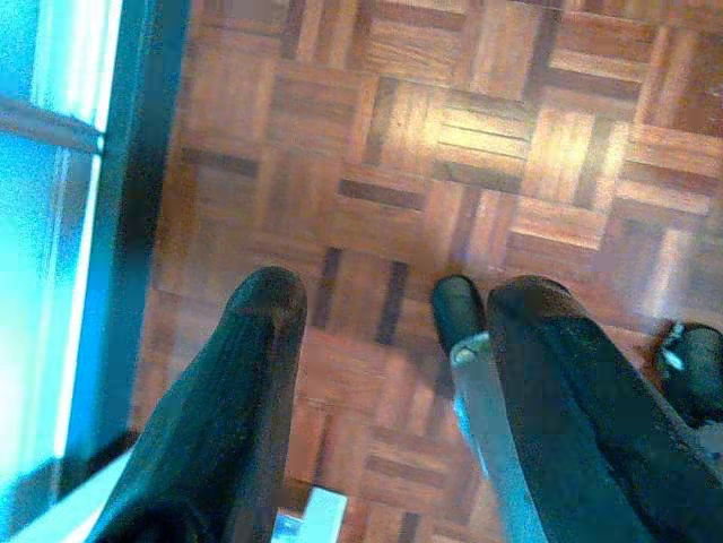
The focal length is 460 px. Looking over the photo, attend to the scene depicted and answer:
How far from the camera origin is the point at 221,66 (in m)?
0.634

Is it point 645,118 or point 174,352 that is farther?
point 174,352

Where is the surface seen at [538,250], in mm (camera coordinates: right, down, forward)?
(234, -27, 622)

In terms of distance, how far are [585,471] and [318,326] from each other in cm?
61.2

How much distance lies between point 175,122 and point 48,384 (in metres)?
0.388

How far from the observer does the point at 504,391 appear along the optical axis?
0.098m

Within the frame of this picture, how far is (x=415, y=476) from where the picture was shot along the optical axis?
0.671m

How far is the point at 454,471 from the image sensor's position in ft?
2.177

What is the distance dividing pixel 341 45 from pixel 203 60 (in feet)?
0.635

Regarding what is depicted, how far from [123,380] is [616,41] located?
819 mm

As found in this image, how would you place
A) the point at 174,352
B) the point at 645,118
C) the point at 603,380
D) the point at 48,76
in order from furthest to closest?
the point at 174,352 > the point at 645,118 > the point at 48,76 > the point at 603,380

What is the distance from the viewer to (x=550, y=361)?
0.072m

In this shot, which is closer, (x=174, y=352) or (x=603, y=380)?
(x=603, y=380)

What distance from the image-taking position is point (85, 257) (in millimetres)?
588

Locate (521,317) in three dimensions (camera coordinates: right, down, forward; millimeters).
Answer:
(29, 9, 85)

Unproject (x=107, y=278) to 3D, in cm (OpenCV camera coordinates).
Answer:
(-33.8, 1.1, 60.2)

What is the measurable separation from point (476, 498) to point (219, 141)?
2.060 ft

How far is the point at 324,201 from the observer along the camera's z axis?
0.641 meters

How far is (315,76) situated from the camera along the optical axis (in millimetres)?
625

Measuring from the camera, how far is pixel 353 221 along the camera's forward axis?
0.641 m

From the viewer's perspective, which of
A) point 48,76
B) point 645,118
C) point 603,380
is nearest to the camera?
point 603,380

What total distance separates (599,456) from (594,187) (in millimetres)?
627
